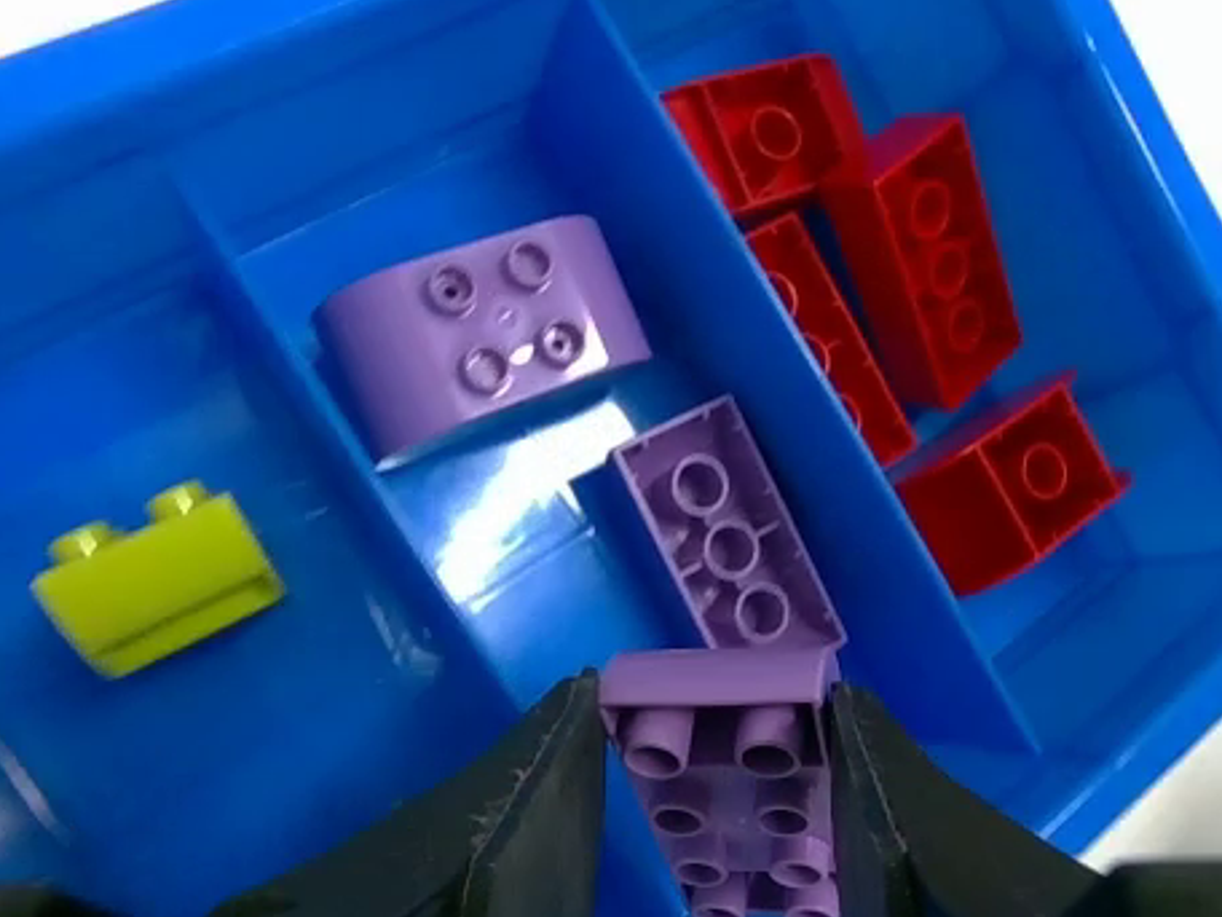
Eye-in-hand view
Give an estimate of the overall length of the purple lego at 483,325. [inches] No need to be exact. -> around 2 in
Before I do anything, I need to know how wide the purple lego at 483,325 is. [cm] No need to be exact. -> around 3 cm
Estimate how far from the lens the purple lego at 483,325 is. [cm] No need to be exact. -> around 20 cm
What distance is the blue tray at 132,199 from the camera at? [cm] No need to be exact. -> around 17 cm
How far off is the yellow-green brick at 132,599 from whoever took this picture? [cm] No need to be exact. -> around 17 cm
